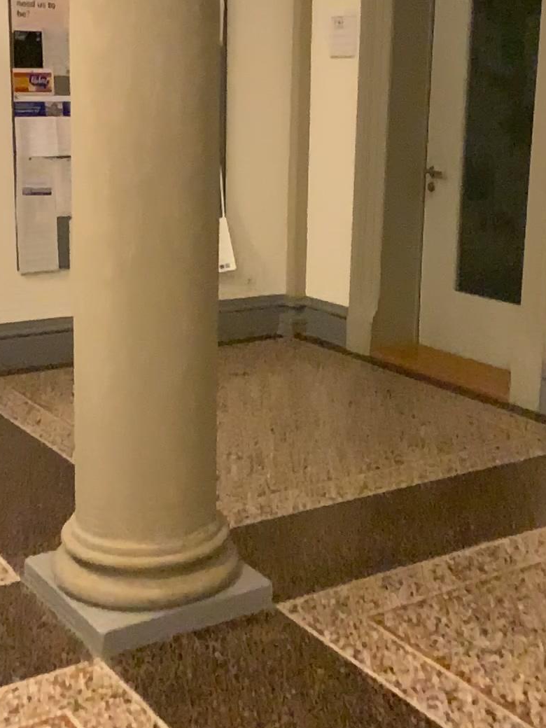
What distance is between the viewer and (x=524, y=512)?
3870 mm

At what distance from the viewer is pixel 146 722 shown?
259 centimetres

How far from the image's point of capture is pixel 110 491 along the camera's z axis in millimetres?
2994

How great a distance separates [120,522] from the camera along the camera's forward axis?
302 centimetres

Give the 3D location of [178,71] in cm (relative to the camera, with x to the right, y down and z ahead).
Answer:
(-24, -74, 278)

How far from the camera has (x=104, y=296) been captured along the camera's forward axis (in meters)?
2.86

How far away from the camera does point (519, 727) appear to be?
262 centimetres

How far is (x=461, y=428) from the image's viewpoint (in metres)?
4.78

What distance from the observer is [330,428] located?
469cm

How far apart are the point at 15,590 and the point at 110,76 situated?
1447mm

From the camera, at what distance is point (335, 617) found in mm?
3104

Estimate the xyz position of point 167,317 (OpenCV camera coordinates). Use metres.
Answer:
(-0.28, -0.12, 2.93)

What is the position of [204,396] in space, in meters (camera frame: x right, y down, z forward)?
(-0.19, 0.09, 3.13)

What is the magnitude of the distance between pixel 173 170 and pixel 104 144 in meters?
0.18
